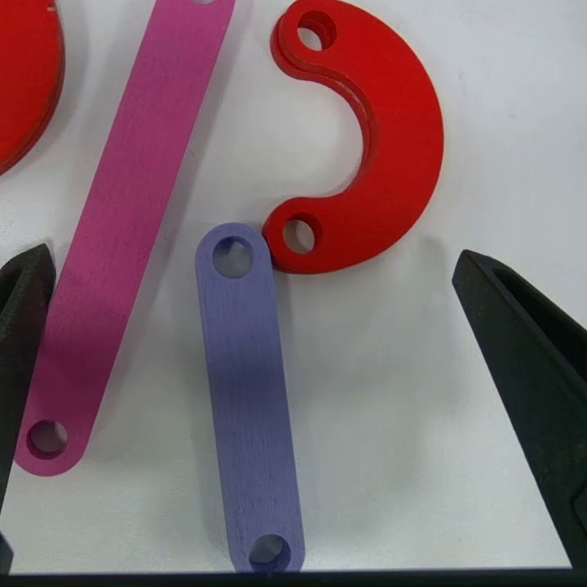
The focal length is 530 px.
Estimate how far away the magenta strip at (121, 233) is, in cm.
12.2
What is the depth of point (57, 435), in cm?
12.2
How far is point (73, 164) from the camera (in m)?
0.126
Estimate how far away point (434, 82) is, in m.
0.139
